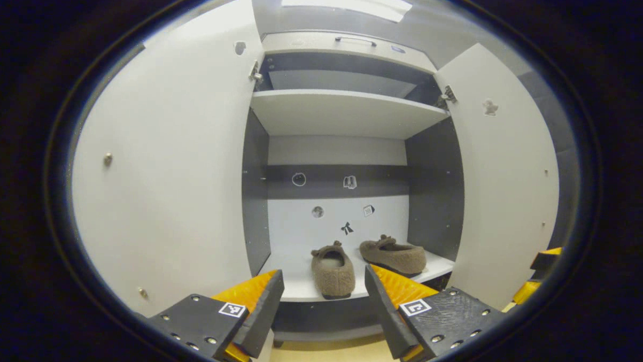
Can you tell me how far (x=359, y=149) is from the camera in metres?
0.595

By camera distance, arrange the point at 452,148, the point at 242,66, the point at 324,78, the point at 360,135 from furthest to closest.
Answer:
the point at 360,135, the point at 324,78, the point at 452,148, the point at 242,66

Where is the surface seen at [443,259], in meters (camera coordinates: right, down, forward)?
(0.348, 0.250, 0.343)

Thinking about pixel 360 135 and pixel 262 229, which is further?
pixel 360 135

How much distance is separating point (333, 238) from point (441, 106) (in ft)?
1.959

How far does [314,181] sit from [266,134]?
0.237 metres

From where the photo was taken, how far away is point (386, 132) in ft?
1.808

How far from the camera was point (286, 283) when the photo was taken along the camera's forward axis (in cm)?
33.1

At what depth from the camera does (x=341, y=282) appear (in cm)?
25.1

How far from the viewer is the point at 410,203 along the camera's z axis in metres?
0.582

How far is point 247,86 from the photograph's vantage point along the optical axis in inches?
10.43

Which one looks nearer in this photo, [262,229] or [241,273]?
[241,273]

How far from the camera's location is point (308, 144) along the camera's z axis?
1.866ft

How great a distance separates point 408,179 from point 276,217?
0.509 meters

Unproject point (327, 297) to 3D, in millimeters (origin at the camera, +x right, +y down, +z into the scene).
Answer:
(14, 252, 255)

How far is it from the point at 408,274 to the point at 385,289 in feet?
0.905

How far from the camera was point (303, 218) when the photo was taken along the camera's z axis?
0.542 meters
